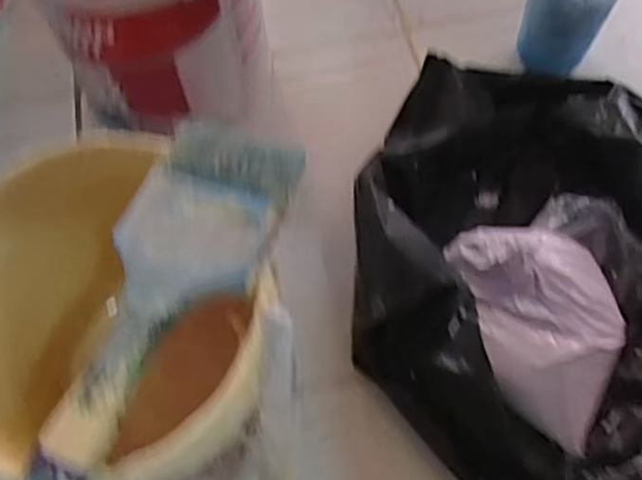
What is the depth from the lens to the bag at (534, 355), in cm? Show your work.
Edges: (487, 226), (581, 455)
True size across the line of sight ~ 17.5 cm
Size in pixels = sqrt((581 - 487)**2 + (455 - 226)**2) = 248 px
Focal length ~ 660 px
Depth = focal length * true size / size in pixels = 660 * 17.5 / 248 = 46.6 cm
